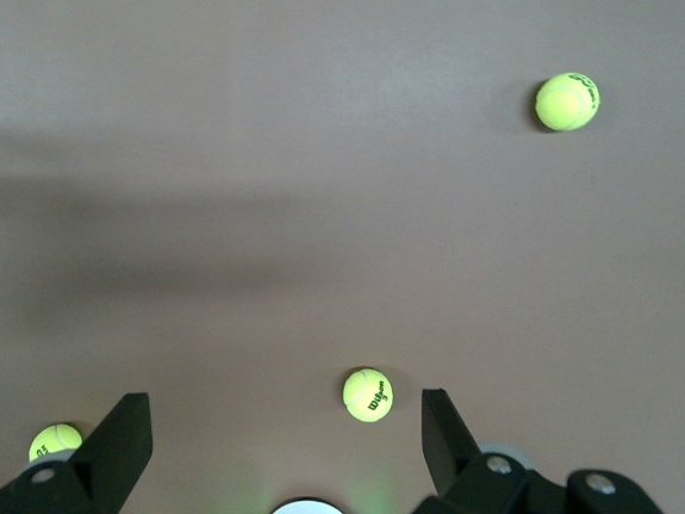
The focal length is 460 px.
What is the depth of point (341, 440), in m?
0.689
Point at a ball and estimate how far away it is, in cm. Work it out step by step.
Location: (567, 105)
Edges: (555, 76), (580, 126)
Apparent size = √((580 - 555)² + (126 - 76)²) = 56 px
Actual size ≈ 6.6 cm
Distance from the camera = focal length × actual size / apparent size = 460 × 6.6 / 56 = 54.2 cm
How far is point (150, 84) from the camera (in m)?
0.587
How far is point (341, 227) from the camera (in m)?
0.620
